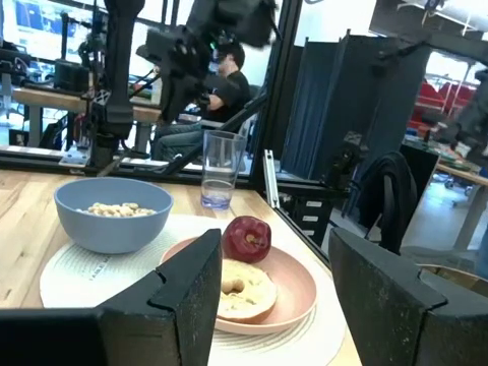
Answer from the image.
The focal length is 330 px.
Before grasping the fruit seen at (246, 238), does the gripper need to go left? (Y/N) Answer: Y
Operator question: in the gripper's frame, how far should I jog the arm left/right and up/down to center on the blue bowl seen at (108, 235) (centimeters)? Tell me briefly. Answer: The gripper should go 17.5 cm left and 13.3 cm down.
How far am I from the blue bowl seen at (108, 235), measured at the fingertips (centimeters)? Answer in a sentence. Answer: From the fingertips, the distance to the blue bowl seen at (108, 235) comes to 33.4 cm.
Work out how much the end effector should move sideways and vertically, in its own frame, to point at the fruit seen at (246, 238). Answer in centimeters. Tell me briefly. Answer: You'd move 1.1 cm left and 15.3 cm down.
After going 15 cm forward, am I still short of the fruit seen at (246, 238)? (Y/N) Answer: Y
